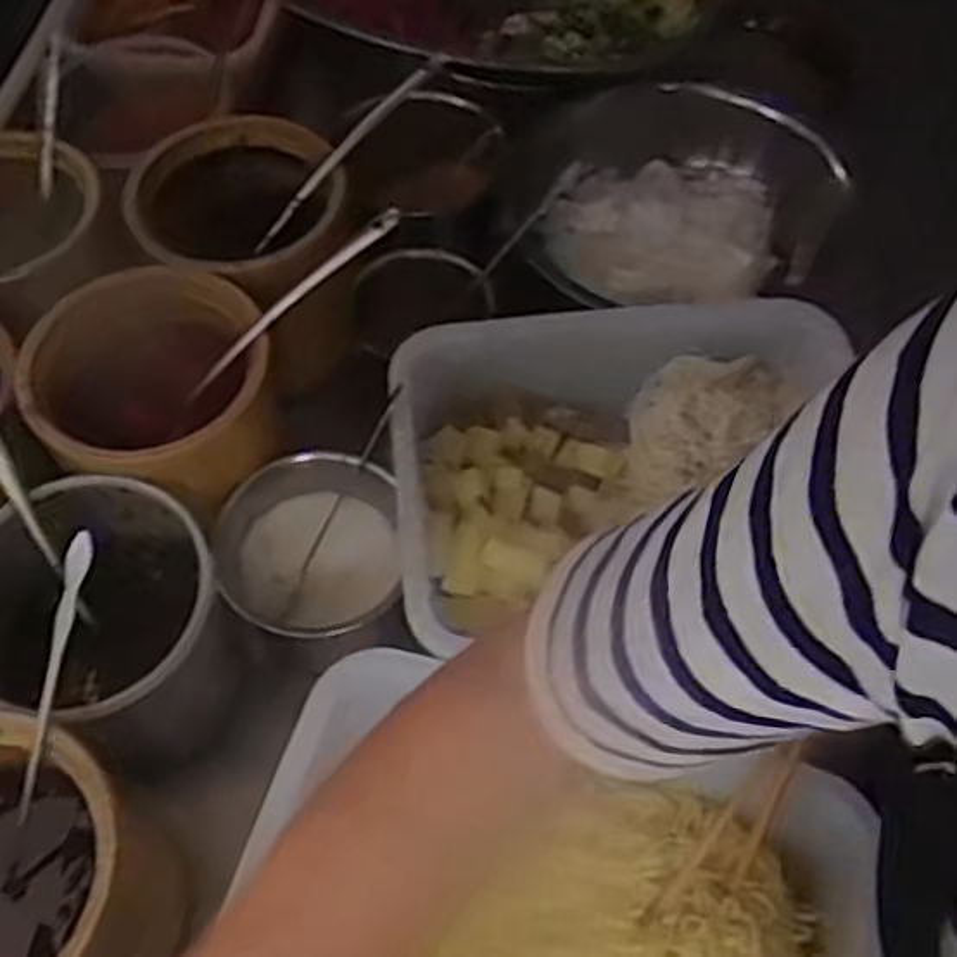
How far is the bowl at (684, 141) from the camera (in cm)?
87.7
